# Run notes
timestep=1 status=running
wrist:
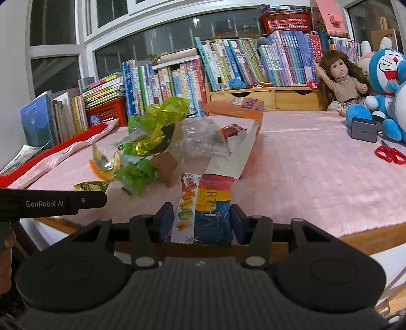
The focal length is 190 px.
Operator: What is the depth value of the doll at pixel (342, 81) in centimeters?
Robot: 45.9
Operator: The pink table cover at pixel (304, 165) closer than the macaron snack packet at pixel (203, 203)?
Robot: No
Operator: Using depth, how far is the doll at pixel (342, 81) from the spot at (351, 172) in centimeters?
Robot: 46.1
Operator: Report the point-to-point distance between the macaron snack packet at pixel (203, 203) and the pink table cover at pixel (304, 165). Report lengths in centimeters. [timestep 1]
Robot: 19.3
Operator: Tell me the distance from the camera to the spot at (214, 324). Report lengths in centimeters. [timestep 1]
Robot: 3.2
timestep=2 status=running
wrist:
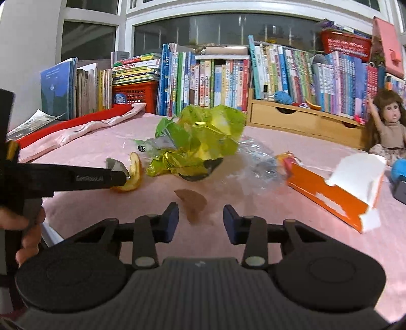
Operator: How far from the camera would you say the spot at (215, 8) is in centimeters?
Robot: 67.8
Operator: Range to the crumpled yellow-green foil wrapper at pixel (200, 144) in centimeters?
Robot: 21.7
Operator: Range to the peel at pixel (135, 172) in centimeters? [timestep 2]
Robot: 25.1
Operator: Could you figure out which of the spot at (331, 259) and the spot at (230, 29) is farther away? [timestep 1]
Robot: spot at (230, 29)
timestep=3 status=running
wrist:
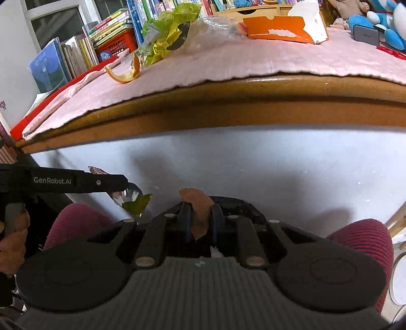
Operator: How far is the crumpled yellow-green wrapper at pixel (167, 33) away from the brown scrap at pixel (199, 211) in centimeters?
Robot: 30.4
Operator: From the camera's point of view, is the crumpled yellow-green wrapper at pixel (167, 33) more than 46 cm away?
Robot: No
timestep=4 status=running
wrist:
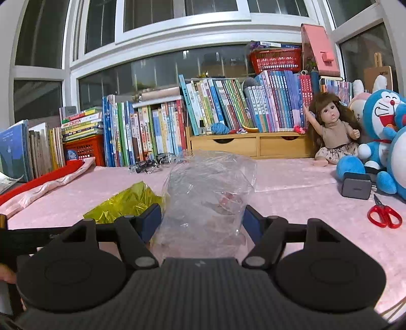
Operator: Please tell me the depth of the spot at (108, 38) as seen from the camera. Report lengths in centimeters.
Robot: 87.7
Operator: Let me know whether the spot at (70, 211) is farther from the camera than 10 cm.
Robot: Yes
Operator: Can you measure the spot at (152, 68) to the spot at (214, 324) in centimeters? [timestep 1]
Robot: 84.4
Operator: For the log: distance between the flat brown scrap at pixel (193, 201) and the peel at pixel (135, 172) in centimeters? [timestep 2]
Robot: 8.8
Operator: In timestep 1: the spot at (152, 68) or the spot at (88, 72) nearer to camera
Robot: spot at (152, 68)
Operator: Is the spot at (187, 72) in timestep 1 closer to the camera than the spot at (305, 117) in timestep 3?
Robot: No
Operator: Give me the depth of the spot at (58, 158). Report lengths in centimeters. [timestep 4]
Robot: 67.6
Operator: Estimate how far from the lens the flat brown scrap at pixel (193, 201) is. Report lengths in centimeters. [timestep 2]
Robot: 23.6
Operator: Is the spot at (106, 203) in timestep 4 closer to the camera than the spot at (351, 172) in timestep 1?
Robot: No
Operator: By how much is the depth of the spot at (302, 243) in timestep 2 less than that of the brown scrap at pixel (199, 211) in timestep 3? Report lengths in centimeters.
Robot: 6.4
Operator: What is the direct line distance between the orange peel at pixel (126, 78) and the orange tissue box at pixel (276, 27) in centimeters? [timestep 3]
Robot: 27.5
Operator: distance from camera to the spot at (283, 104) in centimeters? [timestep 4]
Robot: 64.4
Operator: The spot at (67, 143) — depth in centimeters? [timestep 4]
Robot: 71.8
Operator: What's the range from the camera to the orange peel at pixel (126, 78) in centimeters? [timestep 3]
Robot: 28.9
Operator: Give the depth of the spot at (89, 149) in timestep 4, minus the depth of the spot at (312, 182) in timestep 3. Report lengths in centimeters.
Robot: 41.9
